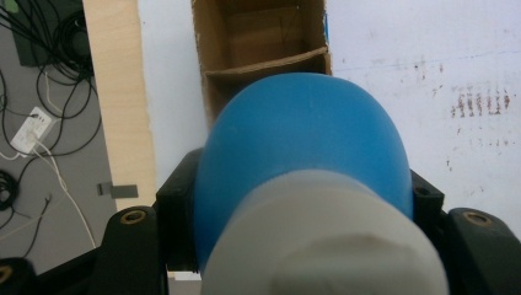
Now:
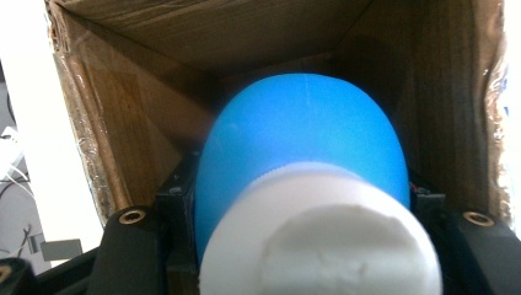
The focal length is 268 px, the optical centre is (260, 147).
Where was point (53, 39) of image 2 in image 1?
[202, 83]
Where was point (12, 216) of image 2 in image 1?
[35, 187]
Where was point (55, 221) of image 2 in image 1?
[121, 173]
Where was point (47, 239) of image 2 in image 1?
[114, 183]
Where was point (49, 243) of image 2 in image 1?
[116, 187]
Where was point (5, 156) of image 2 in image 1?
[32, 133]
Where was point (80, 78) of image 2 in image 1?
[208, 95]
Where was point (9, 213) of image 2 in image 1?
[32, 183]
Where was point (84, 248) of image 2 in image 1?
[139, 191]
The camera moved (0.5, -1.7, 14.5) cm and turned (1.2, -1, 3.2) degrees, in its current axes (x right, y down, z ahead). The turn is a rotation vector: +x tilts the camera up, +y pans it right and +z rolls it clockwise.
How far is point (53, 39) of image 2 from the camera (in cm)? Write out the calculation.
Match in image 1: (202, 83)
Lens distortion: small
Corrected for the turn = (202, 83) rotated by (-1.2, 1, -3.2) degrees = (204, 92)
Shift in x = 204 - 53 = 151 px
Pixels from centre = 204 - 260 = -56 px
Depth = (focal length * move right - pixels from centre * move ahead) / shift = (268 * 0.5 - (-56) * 14.5) / 151 = (134 - (-812)) / 151 = 946 / 151 = 6.3 cm
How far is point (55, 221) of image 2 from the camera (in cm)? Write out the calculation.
Match in image 1: (121, 173)
Lens distortion: small
Corrected for the turn = (121, 173) rotated by (-1.2, 1, -3.2) degrees = (128, 186)
Shift in x = 128 - 55 = 73 px
Pixels from centre = 128 - 260 = -132 px
Depth = (focal length * move right - pixels from centre * move ahead) / shift = (268 * 0.5 - (-132) * 14.5) / 73 = (134 - (-1914)) / 73 = 2048 / 73 = 28.1 cm
